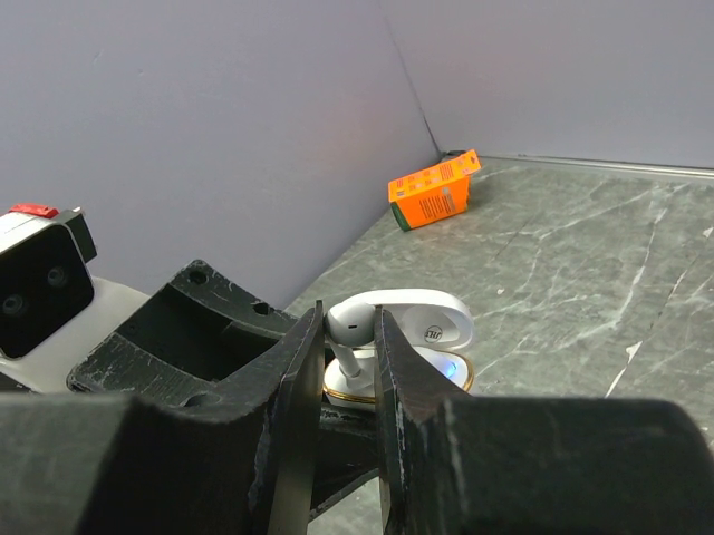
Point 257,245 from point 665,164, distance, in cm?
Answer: 65.7 cm
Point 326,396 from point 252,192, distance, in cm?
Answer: 61.2 cm
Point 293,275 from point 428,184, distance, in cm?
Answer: 29.7 cm
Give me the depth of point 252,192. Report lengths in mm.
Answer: 726 mm
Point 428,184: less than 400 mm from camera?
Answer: no
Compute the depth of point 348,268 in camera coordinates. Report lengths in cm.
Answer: 78.7 cm
